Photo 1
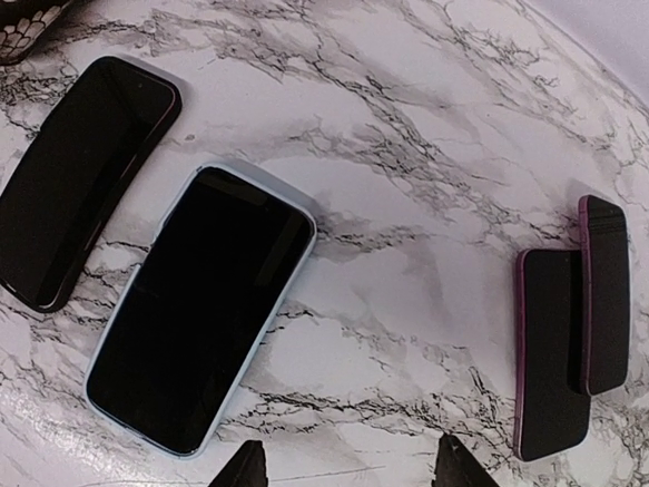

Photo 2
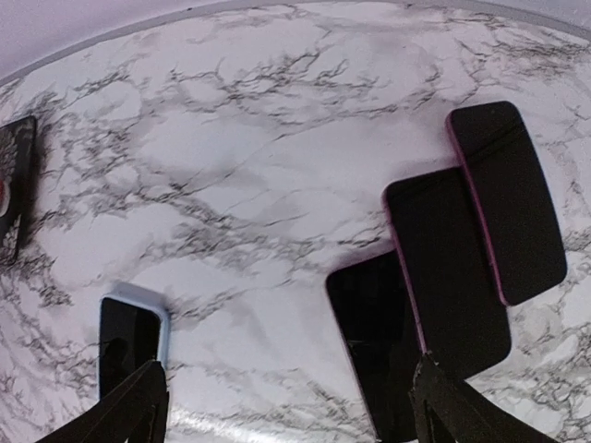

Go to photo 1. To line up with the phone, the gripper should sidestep left.
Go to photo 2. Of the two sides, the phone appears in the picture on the right.
